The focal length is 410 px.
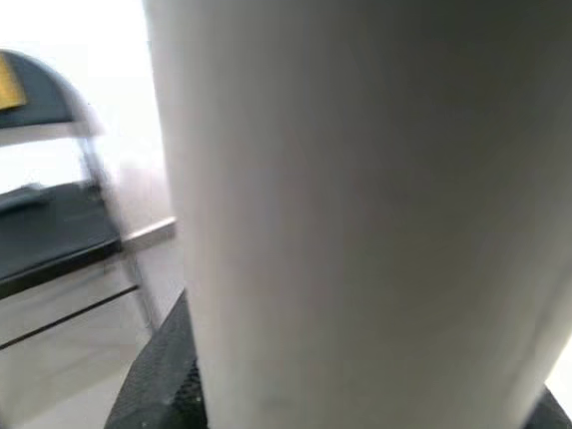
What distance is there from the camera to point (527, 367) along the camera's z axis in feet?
0.20

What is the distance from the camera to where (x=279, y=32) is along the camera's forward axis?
45mm

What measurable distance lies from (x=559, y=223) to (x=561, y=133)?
0.01 meters

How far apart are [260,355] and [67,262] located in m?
0.95

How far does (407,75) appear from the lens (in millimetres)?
44

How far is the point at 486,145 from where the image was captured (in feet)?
0.15

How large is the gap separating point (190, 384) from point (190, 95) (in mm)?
45

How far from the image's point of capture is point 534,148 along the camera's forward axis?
4.6 centimetres

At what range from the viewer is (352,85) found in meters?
0.04

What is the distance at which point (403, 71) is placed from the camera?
44 mm

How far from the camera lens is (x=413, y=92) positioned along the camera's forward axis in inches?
1.74

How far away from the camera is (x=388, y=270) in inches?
2.05

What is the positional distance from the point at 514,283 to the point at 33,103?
3.646 feet

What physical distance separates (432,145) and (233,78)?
0.079 ft

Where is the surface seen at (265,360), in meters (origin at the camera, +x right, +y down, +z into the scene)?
(-0.003, 0.022, 0.061)

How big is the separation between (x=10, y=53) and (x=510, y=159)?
107.6 cm

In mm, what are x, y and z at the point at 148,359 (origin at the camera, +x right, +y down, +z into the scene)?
(-24, 25, 69)

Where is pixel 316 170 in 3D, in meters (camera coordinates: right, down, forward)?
(0.004, -0.005, 0.049)
